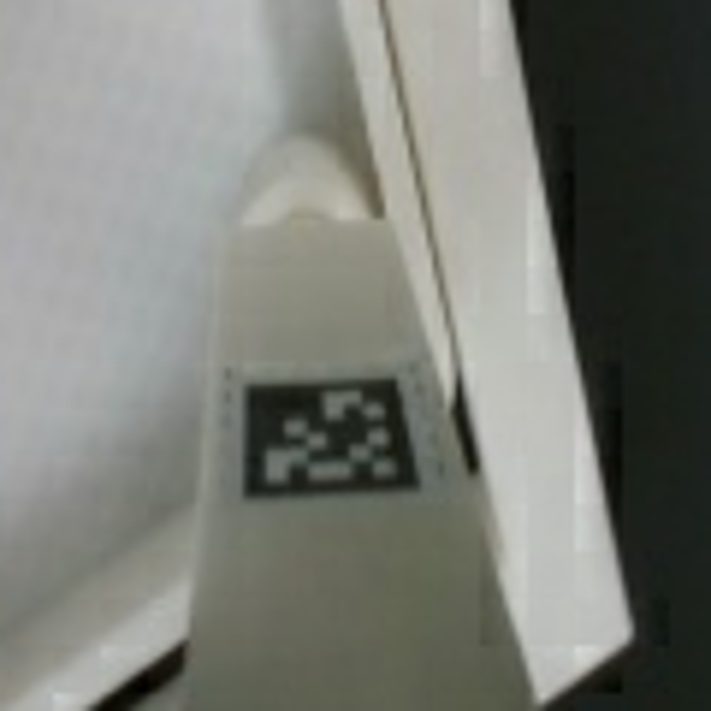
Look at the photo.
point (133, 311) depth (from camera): 204 mm
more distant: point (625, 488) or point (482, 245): point (625, 488)
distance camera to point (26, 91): 194 mm
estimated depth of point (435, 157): 178 mm
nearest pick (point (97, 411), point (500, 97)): point (500, 97)
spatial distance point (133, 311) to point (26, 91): 34 mm
